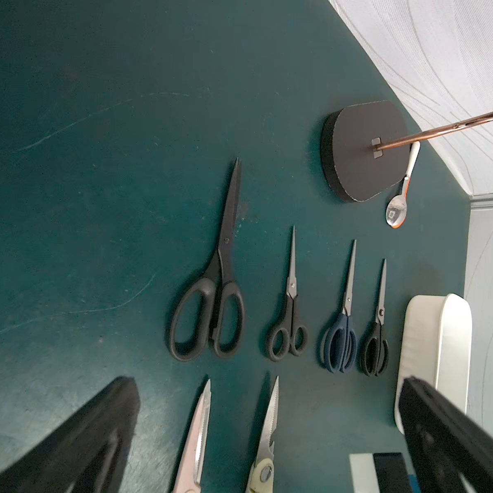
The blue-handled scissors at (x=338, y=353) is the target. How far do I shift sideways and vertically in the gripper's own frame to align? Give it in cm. Right 8.9 cm, down 19.8 cm.
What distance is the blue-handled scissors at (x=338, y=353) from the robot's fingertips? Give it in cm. Around 29.1 cm.
